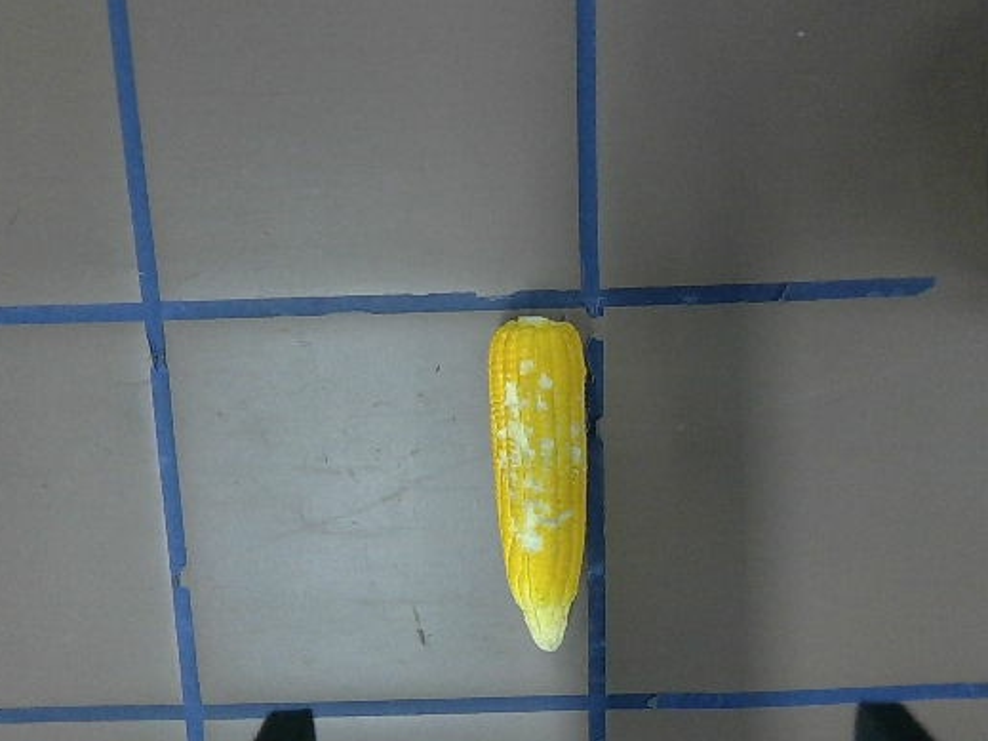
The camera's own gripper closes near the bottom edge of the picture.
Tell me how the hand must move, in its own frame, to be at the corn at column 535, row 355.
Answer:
left by 0.2 cm; up by 5.4 cm; forward by 27.9 cm
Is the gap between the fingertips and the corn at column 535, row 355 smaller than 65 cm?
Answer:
yep
